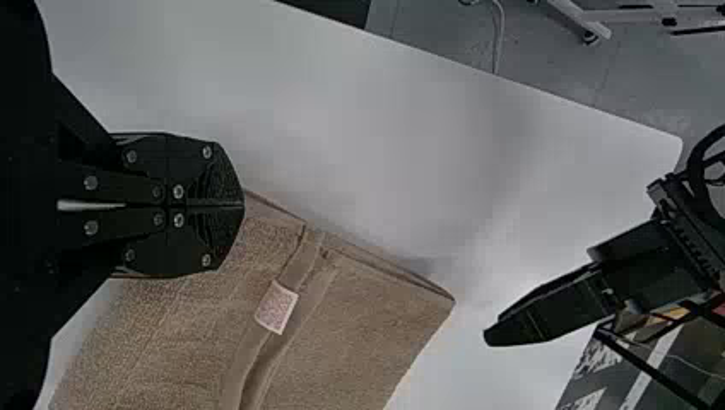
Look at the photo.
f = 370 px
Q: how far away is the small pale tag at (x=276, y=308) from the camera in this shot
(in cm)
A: 25.5
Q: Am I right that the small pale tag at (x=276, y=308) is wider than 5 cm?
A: No
